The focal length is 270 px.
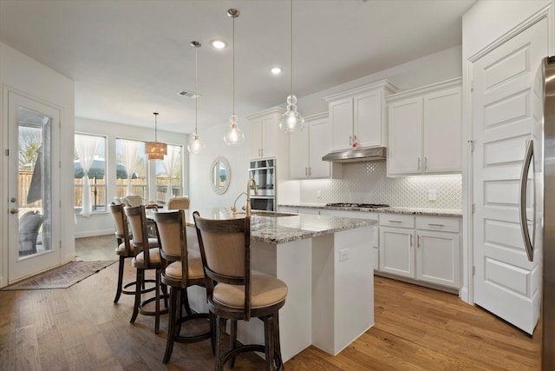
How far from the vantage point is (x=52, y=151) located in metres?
4.10

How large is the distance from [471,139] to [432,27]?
4.38 ft

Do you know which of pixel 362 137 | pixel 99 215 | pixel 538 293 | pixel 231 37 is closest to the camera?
pixel 538 293

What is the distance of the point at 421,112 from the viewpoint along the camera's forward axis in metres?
3.37

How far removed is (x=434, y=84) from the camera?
10.6 ft

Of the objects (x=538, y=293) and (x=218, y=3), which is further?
(x=218, y=3)

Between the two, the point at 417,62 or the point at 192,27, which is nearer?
the point at 192,27

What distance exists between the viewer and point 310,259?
200 centimetres

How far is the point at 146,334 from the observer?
219cm

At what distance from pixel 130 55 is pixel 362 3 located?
2923mm

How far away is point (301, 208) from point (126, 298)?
2690 millimetres

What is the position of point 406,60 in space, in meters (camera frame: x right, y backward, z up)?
(1.79, -3.72, 1.74)

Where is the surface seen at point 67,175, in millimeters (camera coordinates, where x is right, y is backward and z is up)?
(-3442, -4375, 156)

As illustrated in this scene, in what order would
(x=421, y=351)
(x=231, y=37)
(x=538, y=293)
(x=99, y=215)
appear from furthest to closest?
(x=99, y=215)
(x=231, y=37)
(x=421, y=351)
(x=538, y=293)

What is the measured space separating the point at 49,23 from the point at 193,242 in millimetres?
2865

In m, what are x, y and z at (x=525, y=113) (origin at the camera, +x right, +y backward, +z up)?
(2.01, -2.16, 0.58)

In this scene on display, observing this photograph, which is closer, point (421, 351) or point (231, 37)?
point (421, 351)

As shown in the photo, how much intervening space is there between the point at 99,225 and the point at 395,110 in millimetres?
7338

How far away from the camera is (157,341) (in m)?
2.08

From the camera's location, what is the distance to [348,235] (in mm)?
2006

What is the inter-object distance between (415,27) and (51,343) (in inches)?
178

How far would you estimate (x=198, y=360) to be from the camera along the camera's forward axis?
1849 mm

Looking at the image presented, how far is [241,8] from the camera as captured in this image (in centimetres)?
264
